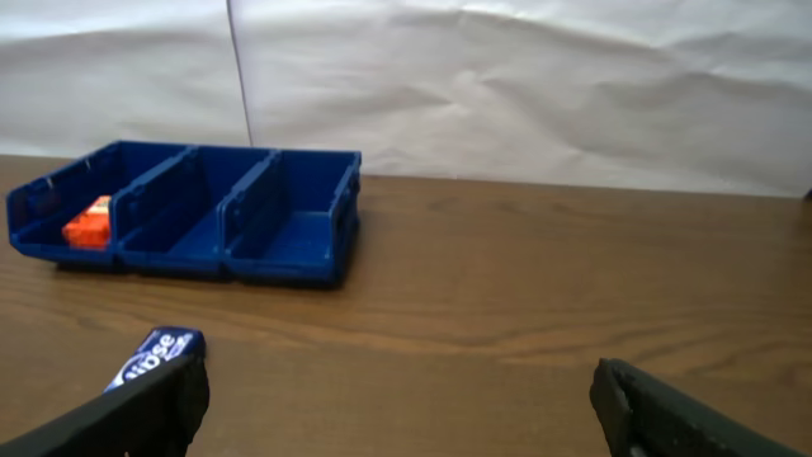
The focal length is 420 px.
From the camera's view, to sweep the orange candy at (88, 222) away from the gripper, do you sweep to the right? no
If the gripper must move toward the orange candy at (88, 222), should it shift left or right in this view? left
